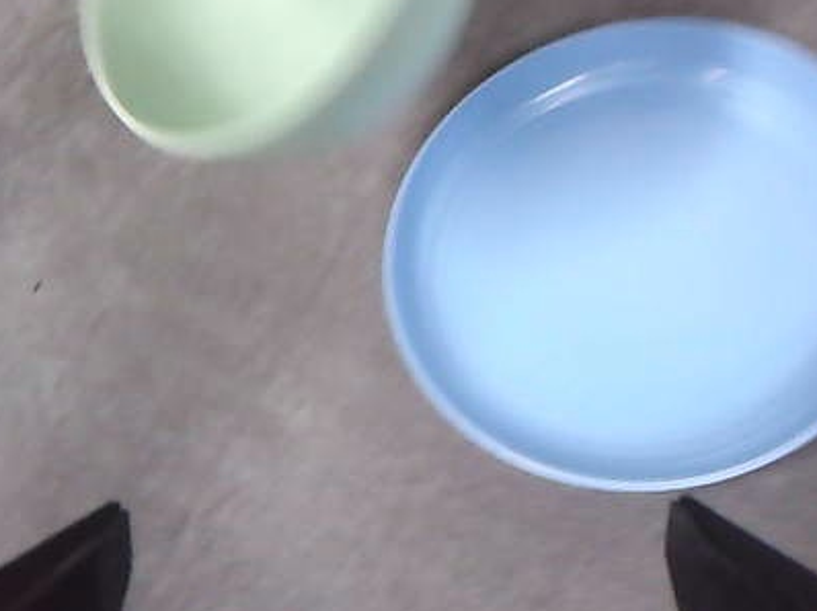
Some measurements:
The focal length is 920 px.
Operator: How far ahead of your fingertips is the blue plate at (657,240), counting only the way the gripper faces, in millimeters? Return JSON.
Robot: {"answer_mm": 264}
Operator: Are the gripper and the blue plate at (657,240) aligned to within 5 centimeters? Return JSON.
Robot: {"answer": false}
